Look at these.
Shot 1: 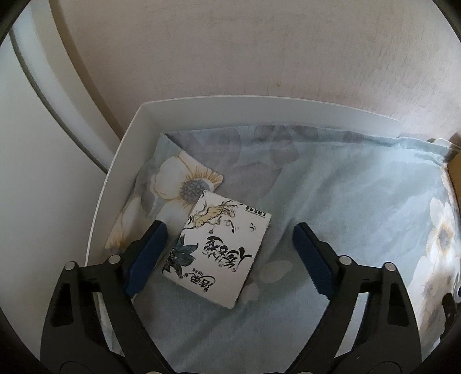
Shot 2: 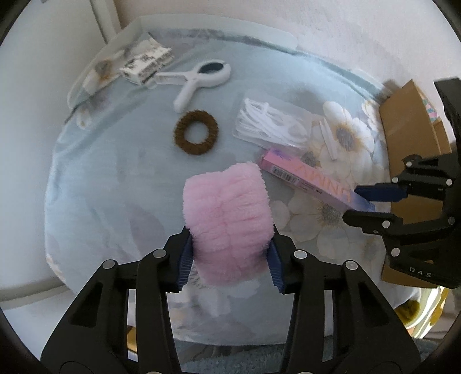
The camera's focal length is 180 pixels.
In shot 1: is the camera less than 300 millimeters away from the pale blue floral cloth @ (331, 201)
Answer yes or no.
Yes.
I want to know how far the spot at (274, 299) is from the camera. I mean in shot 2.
About 177 millimeters.
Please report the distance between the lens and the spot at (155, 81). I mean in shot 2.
About 243 millimeters.
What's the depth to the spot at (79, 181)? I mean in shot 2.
About 193 millimeters.
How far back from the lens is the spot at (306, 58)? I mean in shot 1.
About 119 millimeters.
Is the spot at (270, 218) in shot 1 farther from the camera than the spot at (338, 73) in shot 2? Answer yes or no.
No.
